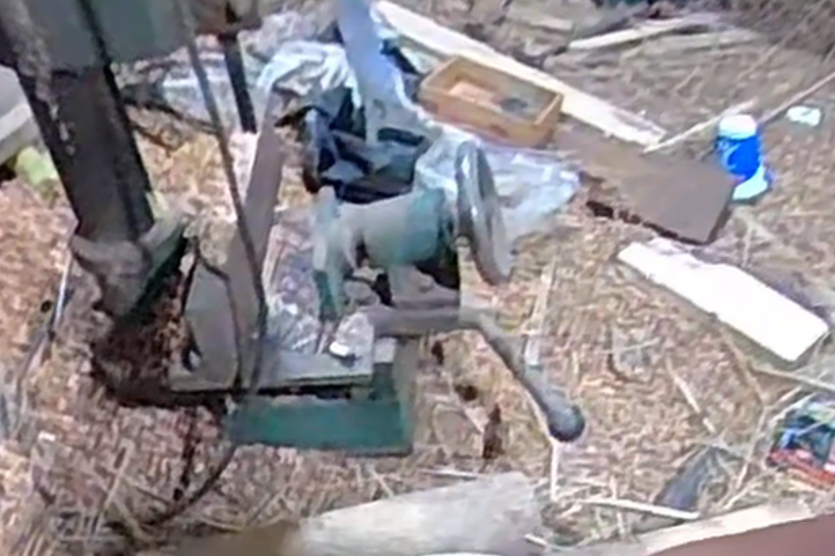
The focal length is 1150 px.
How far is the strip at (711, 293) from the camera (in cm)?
130.0
